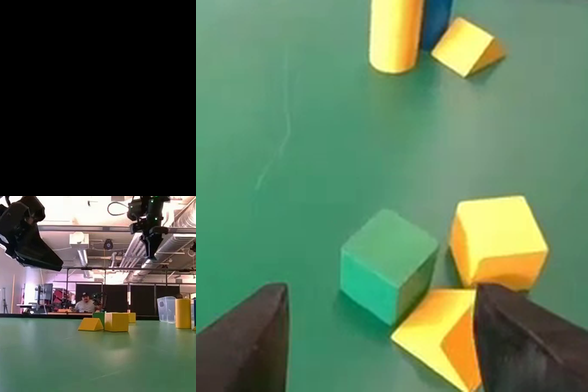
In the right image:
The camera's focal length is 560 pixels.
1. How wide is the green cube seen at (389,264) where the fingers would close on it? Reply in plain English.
The true width of the green cube seen at (389,264) is 0.038 m.
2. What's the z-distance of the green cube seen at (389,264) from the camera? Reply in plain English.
The green cube seen at (389,264) lies at roughly 0.220 m from the camera.
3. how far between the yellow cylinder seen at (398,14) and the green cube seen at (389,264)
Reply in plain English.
Going straight from the yellow cylinder seen at (398,14) to the green cube seen at (389,264) covers 0.168 m.
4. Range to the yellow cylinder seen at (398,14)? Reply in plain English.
The estimated depth of the yellow cylinder seen at (398,14) from the camera is 0.319 m.
